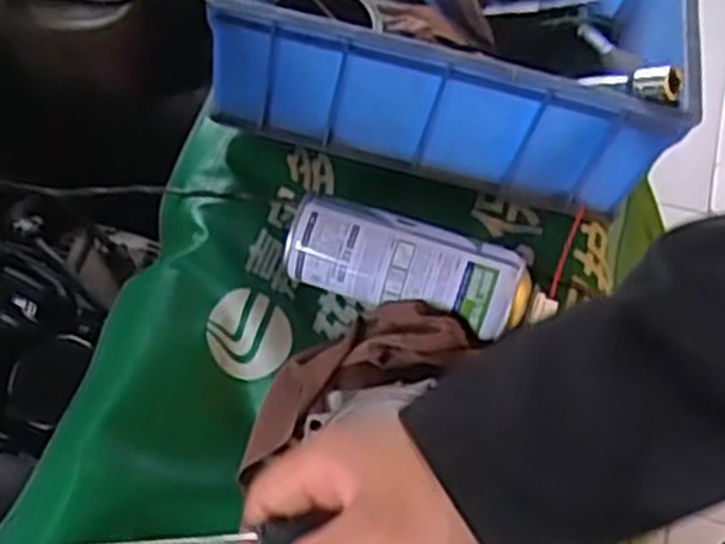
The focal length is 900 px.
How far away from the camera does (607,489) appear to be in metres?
0.337

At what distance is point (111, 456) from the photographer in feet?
1.754

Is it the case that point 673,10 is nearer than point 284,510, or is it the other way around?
point 284,510

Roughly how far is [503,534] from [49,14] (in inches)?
25.66

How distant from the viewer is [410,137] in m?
0.668

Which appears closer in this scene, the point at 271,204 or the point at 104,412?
the point at 104,412

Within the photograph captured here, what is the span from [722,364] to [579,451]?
0.200 ft

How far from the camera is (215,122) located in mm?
683

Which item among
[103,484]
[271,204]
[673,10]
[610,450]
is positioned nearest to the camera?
[610,450]

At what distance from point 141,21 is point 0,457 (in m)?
0.495

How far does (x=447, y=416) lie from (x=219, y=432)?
0.267 m

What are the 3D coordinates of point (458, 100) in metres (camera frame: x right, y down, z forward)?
(0.066, -0.119, 0.627)

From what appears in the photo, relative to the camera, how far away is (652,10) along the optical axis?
79.3 cm

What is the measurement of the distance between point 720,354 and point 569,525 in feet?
0.274

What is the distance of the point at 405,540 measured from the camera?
335mm

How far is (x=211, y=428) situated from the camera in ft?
1.917

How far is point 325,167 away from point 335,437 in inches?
13.63

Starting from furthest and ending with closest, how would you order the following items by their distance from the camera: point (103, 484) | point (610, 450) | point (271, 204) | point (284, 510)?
point (271, 204)
point (103, 484)
point (284, 510)
point (610, 450)

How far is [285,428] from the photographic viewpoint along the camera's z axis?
58.9 centimetres

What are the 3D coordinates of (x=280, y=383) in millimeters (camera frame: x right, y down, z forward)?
(-55, 74, 595)

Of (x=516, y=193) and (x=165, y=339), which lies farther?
(x=516, y=193)

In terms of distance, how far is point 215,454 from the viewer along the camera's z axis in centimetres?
57.7

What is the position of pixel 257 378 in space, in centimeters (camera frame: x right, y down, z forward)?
(-7.1, 7.2, 60.7)
